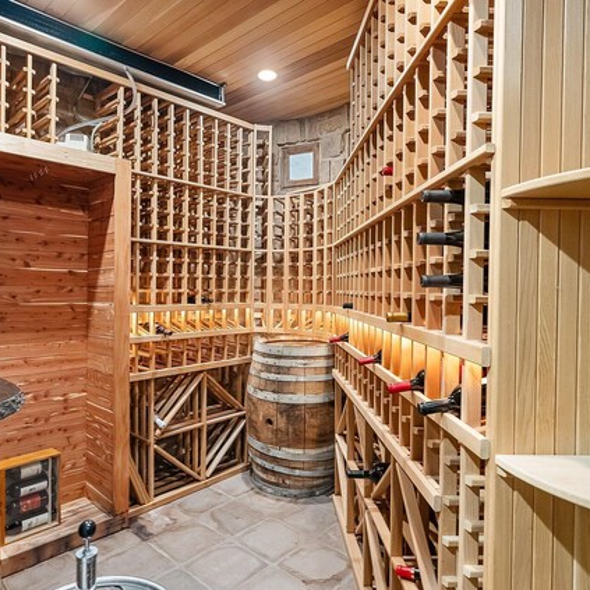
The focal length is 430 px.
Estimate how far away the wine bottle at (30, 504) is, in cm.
248.5
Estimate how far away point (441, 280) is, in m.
1.164
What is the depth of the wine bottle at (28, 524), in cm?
247.6
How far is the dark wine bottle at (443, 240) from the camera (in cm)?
114.8
